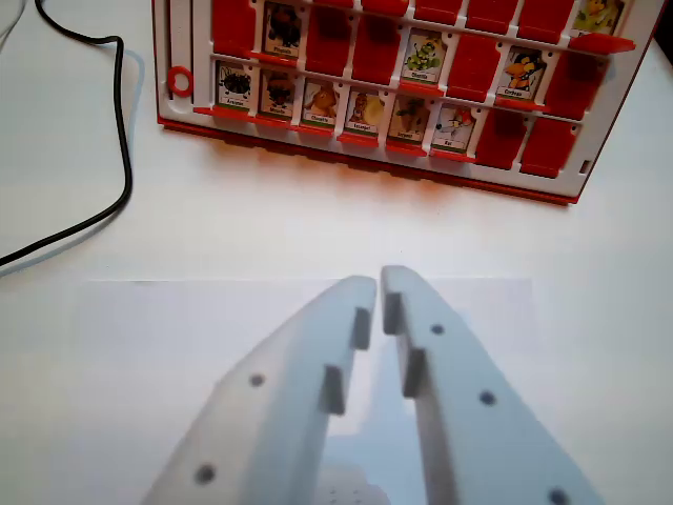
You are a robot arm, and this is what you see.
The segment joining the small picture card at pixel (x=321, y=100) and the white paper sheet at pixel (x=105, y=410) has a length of 9 in.
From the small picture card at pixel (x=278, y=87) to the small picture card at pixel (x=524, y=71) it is 6 in.
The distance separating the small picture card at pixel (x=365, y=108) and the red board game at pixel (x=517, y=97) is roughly 4 in.
